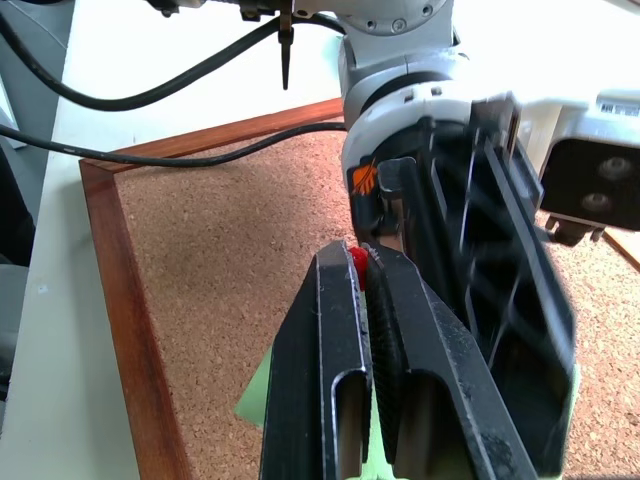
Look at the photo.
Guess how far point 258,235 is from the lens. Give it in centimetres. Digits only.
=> 21.8
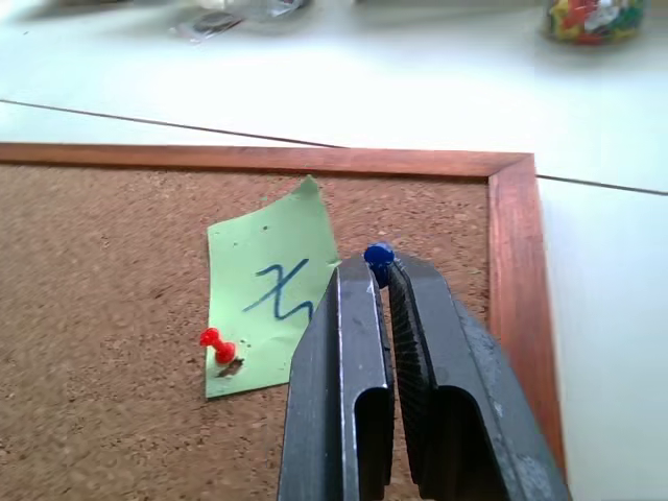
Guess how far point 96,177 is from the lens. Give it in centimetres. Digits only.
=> 21.8
